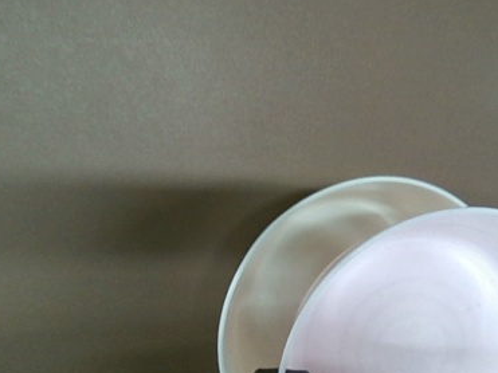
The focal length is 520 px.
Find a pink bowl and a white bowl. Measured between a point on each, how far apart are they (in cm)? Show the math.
Pink bowl: at (463, 345), depth: about 19.7 cm
White bowl: at (282, 274), depth: about 22.6 cm
Gap in the image plane: about 7.4 cm
Depth gap = 22.6 - 19.7 = 2.9 cm
Total distance = sqrt(gap in the image plane^2 + depth gap^2) = sqrt(7.4^2 + 2.9^2) = 7.9 cm
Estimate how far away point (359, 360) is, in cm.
19.3
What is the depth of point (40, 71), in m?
0.194
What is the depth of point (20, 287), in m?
0.203
